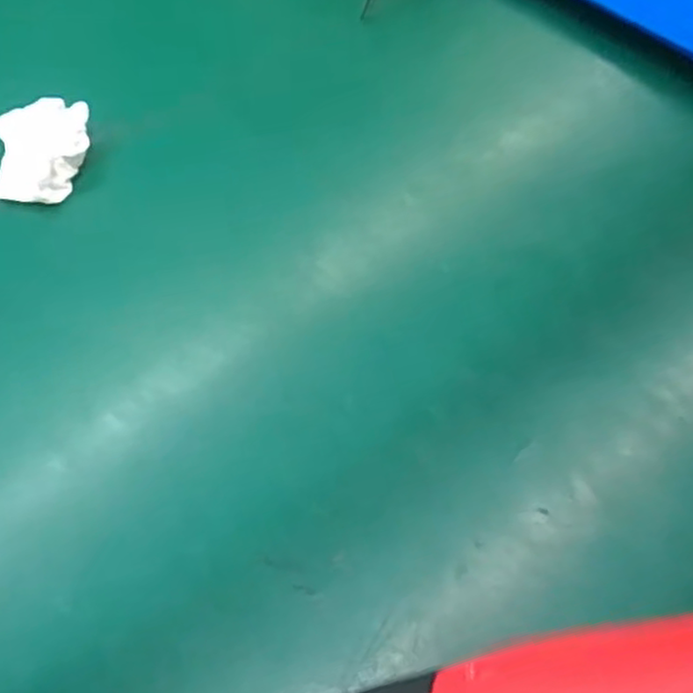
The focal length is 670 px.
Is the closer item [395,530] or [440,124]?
[395,530]

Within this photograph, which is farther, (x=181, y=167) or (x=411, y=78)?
(x=181, y=167)

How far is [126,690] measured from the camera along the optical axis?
332 mm

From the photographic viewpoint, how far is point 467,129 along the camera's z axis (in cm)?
64.0

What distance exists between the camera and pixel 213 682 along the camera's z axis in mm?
333

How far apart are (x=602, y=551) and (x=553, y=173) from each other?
34.3 cm

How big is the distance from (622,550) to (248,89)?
605mm

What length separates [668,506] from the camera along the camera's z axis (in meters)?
0.357

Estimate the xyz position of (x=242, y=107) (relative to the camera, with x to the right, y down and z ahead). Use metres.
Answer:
(-0.114, -0.264, 0.746)

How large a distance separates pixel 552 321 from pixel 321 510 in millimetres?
183

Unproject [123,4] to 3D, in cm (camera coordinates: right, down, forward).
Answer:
(-24.4, -37.4, 74.4)

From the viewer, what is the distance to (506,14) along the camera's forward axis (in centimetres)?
59.9

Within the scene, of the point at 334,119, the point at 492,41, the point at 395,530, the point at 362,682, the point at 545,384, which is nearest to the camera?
the point at 362,682

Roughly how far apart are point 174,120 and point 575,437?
1.924 ft

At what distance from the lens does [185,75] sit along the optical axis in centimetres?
75.4

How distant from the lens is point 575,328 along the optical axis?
41.1cm

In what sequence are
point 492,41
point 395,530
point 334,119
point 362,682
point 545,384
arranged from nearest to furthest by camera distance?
1. point 362,682
2. point 395,530
3. point 545,384
4. point 492,41
5. point 334,119

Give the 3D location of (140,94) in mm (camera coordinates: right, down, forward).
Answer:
(-232, -285, 770)

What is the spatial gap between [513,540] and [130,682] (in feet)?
0.669

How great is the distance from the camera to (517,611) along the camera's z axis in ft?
1.096

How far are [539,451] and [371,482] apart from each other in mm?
95

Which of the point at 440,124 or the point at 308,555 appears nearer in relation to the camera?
the point at 308,555

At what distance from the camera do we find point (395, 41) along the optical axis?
26.38 inches
